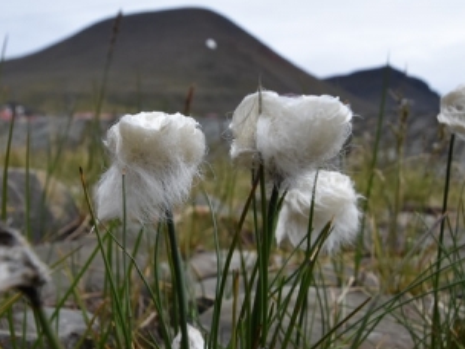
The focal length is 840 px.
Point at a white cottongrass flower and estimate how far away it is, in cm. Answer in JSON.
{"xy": [288, 132], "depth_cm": 30.0}
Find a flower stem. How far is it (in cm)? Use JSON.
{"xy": [441, 244], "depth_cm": 45.8}
